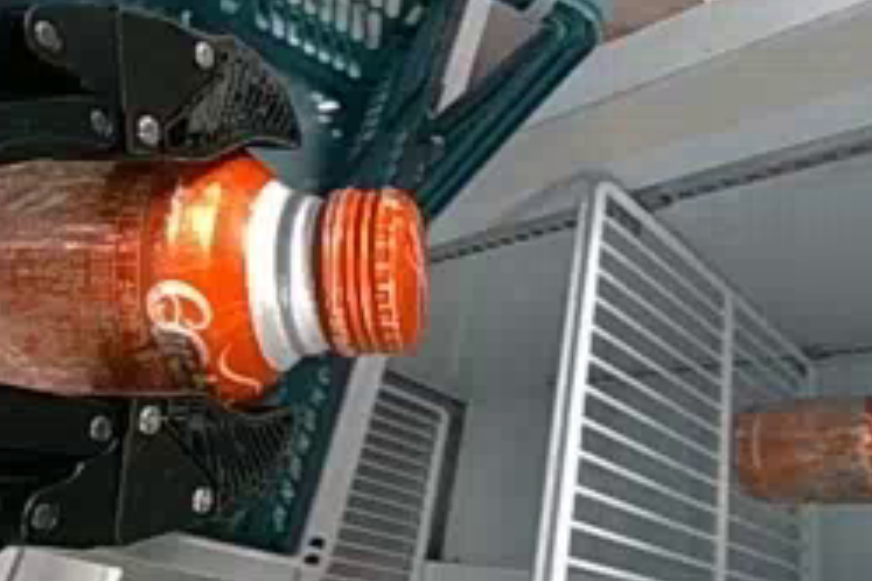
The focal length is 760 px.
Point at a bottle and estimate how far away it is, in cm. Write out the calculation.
Position in the image: (831, 449)
Opposite edges: (847, 400), (847, 502)
Size in the image = 502 − 400 = 102 px
True size ≈ 6.1 cm
Distance = focal length × true size ÷ size in the image = 760 × 6.1 ÷ 102 = 45.5 cm
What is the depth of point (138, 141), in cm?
13.6
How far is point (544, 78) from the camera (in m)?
0.23
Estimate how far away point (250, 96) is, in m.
0.17
